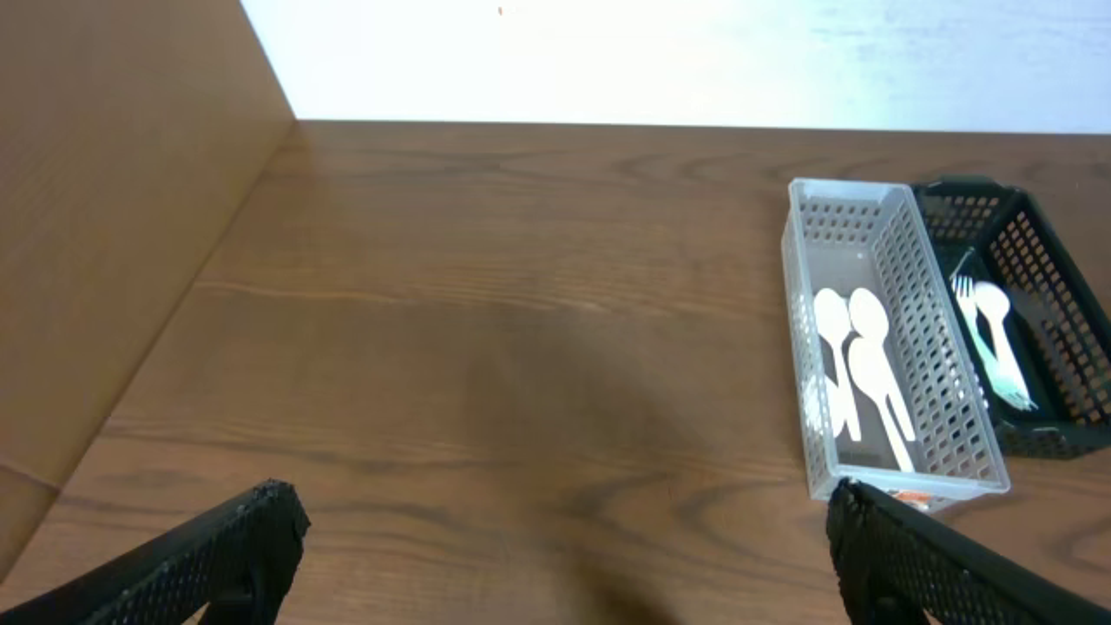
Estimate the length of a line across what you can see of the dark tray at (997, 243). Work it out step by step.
Physical size ≈ 29.6 cm
Edges: (984, 178), (1078, 456)
Size in the image = √((1078 − 984)² + (456 − 178)²) = 293 px
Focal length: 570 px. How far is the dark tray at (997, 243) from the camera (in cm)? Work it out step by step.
Distance = focal length × physical size ÷ size in the image = 570 × 29.6 ÷ 293 = 57.6 cm
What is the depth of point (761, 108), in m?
0.798
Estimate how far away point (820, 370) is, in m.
0.484
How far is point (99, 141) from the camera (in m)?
0.552
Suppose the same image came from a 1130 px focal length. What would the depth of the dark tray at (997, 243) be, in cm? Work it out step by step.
Distance = focal length × physical size ÷ size in the image = 1130 × 29.6 ÷ 293 = 114.2 cm
